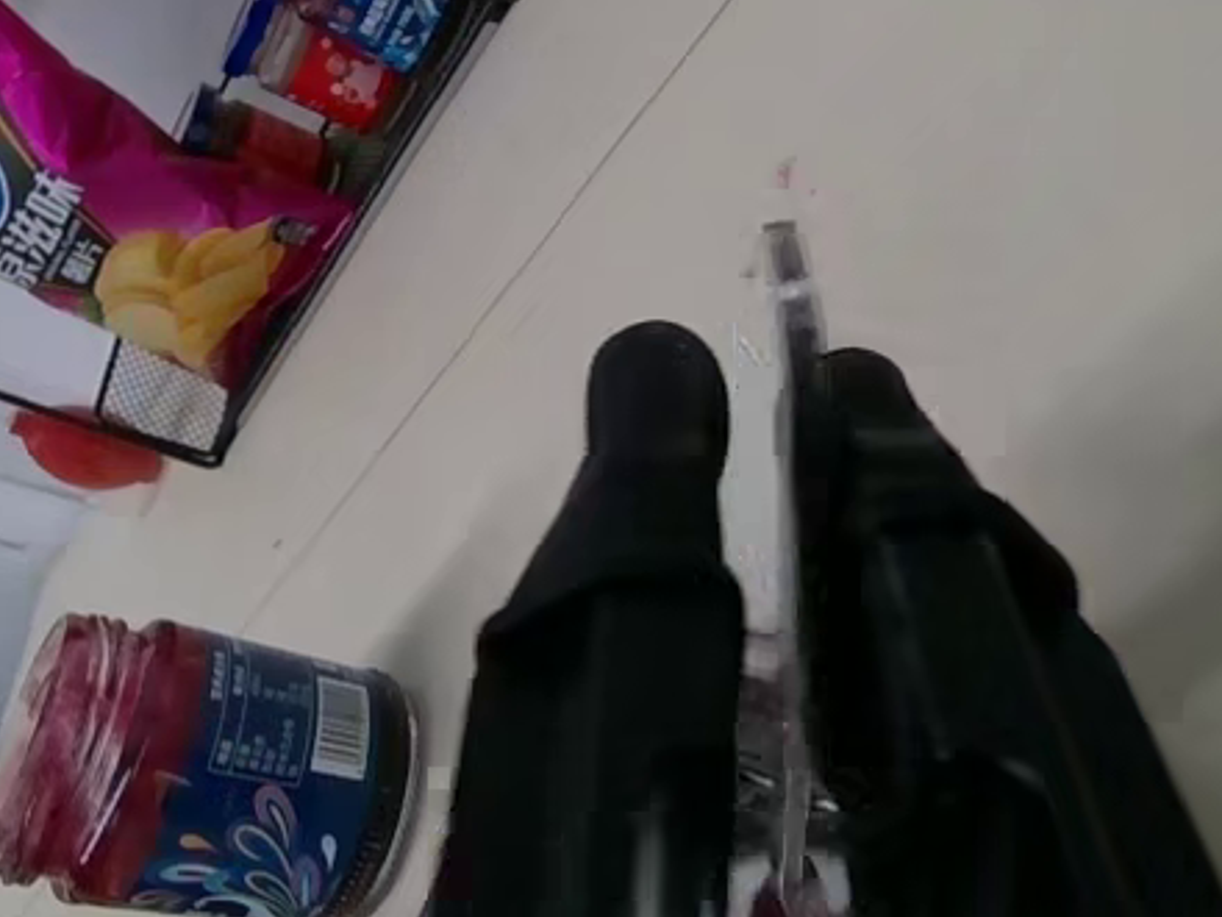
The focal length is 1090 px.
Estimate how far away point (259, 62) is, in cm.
53.6
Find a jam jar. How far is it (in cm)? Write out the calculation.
Location: (184, 768)
Edges: (5, 735), (405, 829)
Size in pixels = √((405 − 5)² + (829 − 735)²) = 411 px
True size ≈ 9.6 cm
Depth = focal length × true size / size in pixels = 1090 × 9.6 / 411 = 25.5 cm
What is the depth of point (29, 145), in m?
0.507
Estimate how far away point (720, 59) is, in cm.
28.5
